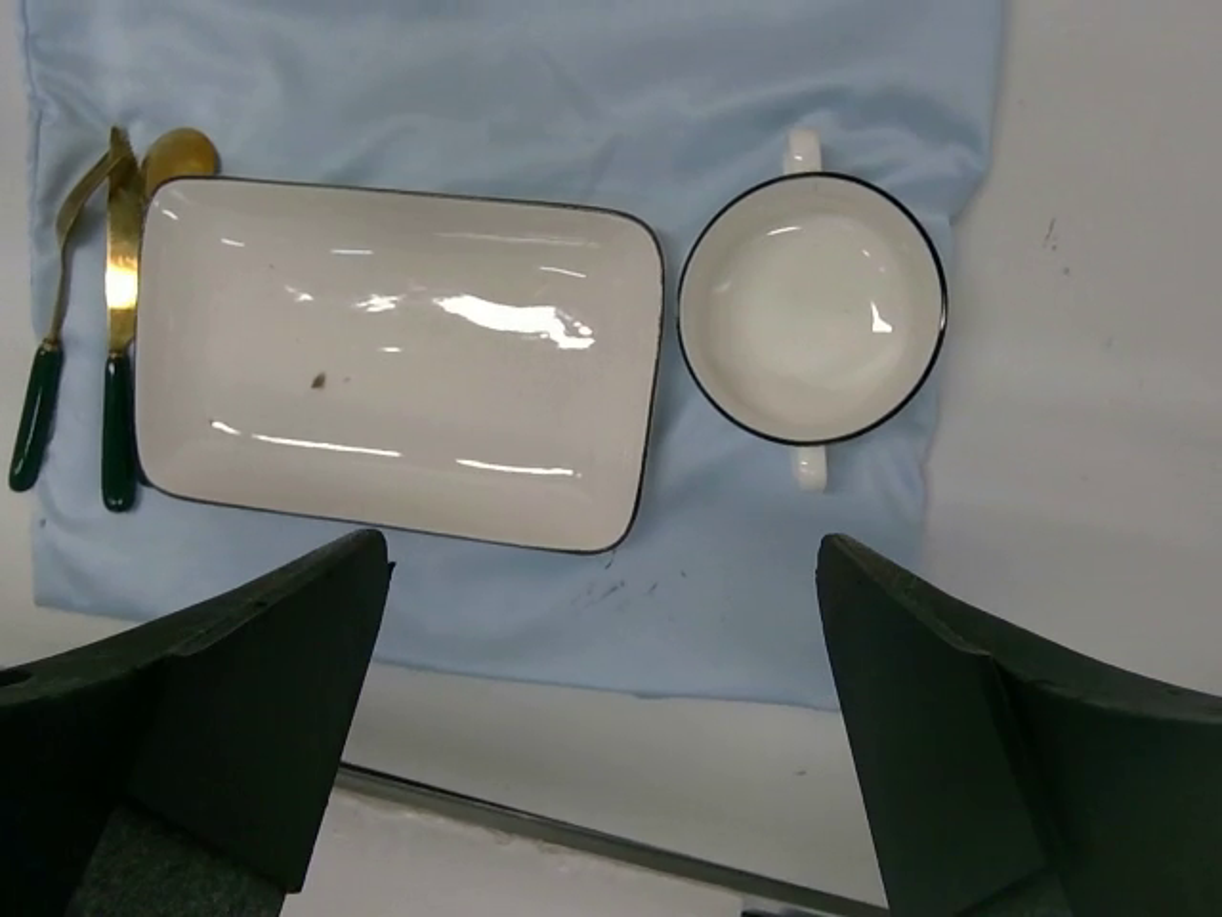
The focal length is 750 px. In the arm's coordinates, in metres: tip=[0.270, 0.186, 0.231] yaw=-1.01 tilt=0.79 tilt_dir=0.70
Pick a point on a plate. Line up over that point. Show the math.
Plate: pixel (384, 358)
Where the gripper would land: (680, 456)
Gap right in the image ≈ -0.142 m
Gap up in the image ≈ 0.047 m
Image right, in the arm's axes = (cos(yaw), sin(yaw)) = (cos(-1.01), sin(-1.01)) = (0.532, -0.847)
Image up, in the arm's axes = (-sin(yaw), cos(yaw)) = (0.847, 0.532)
Move = gap right × image right + gap up × image up = -0.142 × (0.532, -0.847) + 0.047 × (0.847, 0.532) = (-0.036, 0.145) m
New position = tip + move = (0.270, 0.186) + (-0.036, 0.145) = (0.234, 0.331) m
Length of the move = √((-0.036)² + 0.145²) = 0.149 m
Lined up before moving (within 0.02 m)? 0.149 ≥ 0.02, so no
